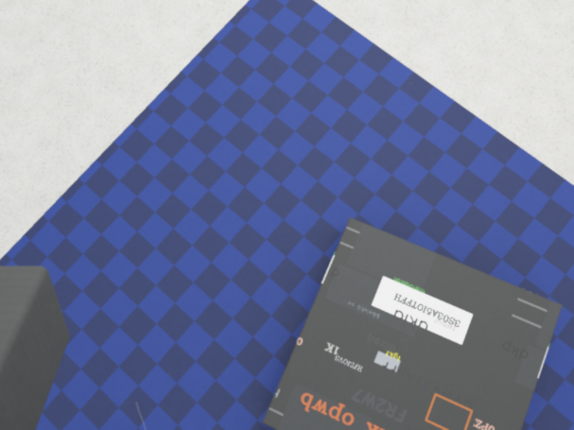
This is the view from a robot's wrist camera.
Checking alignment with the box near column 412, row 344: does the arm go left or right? right
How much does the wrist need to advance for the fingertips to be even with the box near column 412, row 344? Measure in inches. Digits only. 6.7
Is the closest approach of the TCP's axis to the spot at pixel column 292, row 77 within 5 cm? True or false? False.
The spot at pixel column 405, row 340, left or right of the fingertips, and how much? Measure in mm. right by 78
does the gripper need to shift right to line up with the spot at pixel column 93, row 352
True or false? False.
